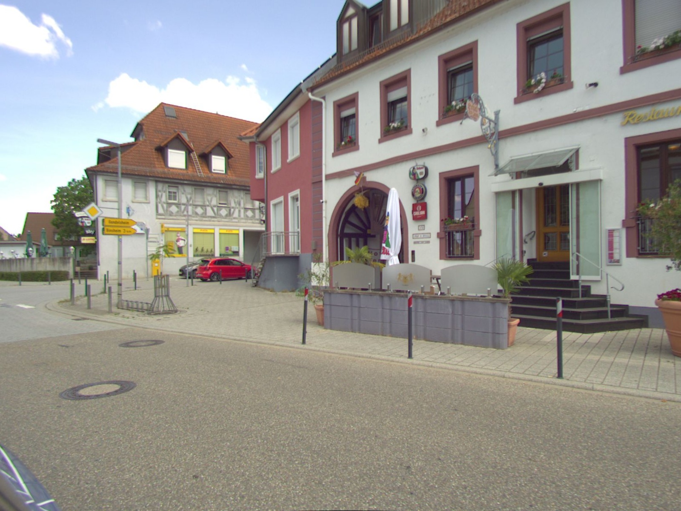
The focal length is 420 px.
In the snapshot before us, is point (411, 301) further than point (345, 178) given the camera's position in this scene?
No

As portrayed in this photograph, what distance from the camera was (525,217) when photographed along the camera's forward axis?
10.7m

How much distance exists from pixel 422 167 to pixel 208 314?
23.9 ft

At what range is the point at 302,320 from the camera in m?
10.0

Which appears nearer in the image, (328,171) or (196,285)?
(328,171)

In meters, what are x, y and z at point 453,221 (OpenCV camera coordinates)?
(3.20, -0.92, 11.94)

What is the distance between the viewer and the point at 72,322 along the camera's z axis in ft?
35.5

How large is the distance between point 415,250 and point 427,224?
2.84ft

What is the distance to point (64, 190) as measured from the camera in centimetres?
6921

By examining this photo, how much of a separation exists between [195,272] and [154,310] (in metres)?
12.6

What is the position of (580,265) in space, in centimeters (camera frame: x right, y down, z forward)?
(547, 22, 958)

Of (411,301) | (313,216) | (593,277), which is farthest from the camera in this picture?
(313,216)

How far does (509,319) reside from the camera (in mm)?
6964

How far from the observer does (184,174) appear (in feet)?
110

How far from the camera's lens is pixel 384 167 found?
13731mm

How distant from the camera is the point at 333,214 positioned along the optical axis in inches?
611

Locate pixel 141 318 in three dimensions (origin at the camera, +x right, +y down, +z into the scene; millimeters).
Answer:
(-5081, 1574, 10944)

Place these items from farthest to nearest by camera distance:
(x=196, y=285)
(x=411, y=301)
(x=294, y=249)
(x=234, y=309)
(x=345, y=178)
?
(x=196, y=285)
(x=294, y=249)
(x=345, y=178)
(x=234, y=309)
(x=411, y=301)

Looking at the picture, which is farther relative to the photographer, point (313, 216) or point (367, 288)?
point (313, 216)

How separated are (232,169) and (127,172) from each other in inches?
349

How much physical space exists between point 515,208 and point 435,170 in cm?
265

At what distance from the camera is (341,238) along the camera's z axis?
15785 mm

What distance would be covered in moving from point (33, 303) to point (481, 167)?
1551cm
